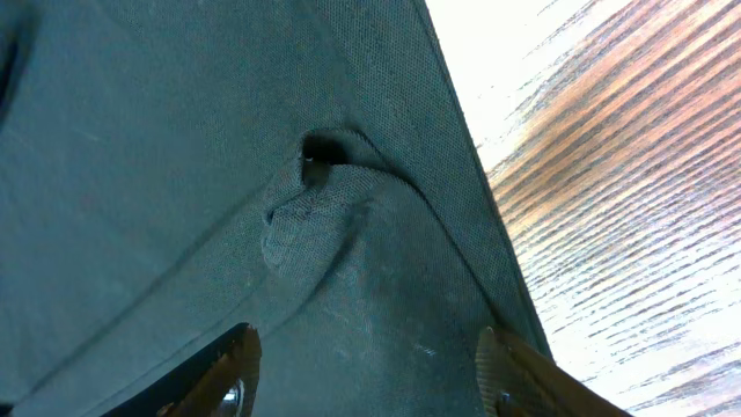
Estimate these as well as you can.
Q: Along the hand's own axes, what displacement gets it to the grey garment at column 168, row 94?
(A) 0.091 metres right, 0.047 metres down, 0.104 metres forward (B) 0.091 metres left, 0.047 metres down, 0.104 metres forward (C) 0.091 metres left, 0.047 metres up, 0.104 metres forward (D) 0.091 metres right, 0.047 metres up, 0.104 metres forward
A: (C) 0.091 metres left, 0.047 metres up, 0.104 metres forward
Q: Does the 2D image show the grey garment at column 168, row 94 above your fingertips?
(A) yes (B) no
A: (A) yes
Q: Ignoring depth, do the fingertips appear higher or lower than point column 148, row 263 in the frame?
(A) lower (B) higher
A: (A) lower
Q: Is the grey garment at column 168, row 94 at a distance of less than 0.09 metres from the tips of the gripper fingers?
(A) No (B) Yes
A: (A) No
